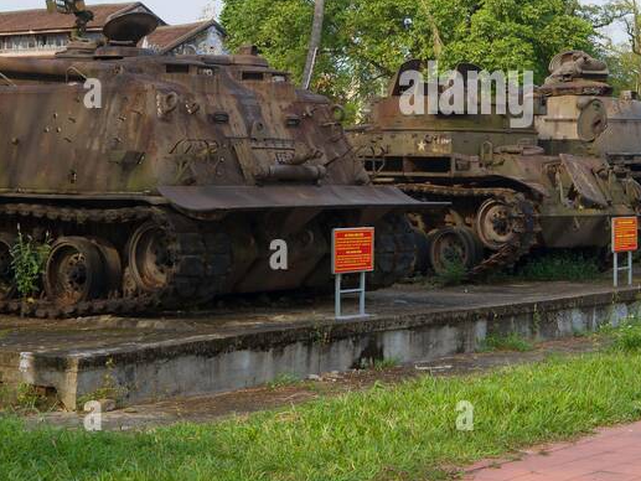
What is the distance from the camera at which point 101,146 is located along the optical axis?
12534mm

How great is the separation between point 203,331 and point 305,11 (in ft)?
87.8

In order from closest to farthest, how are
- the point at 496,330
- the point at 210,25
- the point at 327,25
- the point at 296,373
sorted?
the point at 296,373
the point at 496,330
the point at 327,25
the point at 210,25

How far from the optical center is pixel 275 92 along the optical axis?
13.9 m

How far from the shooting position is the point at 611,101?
64.0 feet

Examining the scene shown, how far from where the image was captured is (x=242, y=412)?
371 inches

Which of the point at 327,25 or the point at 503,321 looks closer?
the point at 503,321

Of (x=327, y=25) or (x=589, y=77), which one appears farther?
(x=327, y=25)

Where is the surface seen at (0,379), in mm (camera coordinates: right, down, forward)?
(-2126, 925, 9921)

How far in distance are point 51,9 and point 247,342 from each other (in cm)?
582

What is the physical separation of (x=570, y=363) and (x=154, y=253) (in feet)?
11.7

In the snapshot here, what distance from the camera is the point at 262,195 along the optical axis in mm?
12348

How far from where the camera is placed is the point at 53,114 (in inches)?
514

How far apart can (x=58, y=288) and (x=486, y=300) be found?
4.25 meters

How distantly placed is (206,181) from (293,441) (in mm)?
4713

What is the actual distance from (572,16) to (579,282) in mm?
22357

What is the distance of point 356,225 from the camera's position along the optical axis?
13560 millimetres

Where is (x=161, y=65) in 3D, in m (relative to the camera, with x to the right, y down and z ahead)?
(-1.46, -1.63, 13.38)

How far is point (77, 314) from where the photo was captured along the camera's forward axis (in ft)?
39.5

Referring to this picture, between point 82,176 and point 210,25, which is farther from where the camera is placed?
point 210,25

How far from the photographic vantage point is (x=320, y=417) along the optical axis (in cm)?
860

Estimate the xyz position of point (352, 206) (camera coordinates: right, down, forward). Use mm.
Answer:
(291, -306, 12863)

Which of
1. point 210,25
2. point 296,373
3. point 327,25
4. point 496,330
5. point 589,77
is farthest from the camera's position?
point 210,25
